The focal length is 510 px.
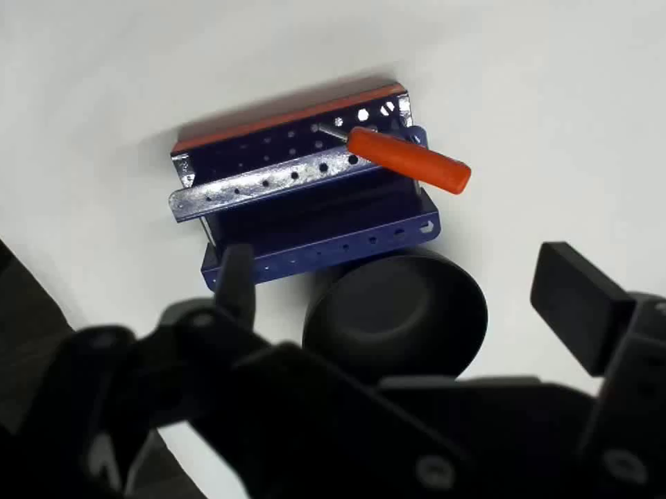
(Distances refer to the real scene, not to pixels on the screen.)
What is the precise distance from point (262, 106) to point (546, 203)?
249 millimetres

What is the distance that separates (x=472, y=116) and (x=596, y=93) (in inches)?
3.77

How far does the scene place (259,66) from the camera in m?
0.361

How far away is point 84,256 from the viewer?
0.426 m

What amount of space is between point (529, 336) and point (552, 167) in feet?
0.593

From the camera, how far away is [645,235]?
469 millimetres

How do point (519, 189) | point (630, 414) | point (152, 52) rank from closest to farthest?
point (630, 414) < point (152, 52) < point (519, 189)

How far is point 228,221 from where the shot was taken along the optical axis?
40.3 cm

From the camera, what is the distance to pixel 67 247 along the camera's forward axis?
42.1 centimetres

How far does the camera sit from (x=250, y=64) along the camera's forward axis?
360 mm

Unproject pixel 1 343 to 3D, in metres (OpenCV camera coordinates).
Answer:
(-0.938, 0.267, 1.415)

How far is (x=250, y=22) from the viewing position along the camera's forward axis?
1.132 ft

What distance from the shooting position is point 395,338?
0.493 metres

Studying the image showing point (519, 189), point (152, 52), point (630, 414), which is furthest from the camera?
point (519, 189)

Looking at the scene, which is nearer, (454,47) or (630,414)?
(630,414)

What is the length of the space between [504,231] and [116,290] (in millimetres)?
348

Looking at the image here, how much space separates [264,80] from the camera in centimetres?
36.6

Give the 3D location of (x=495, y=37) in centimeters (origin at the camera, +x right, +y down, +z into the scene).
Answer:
(11.6, -15.2, 36.9)

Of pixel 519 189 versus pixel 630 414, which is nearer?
pixel 630 414

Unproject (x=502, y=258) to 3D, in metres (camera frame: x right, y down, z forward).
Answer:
(0.153, 0.008, 0.464)

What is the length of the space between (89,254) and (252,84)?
0.202 m

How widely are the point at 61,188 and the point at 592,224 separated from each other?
1.460ft
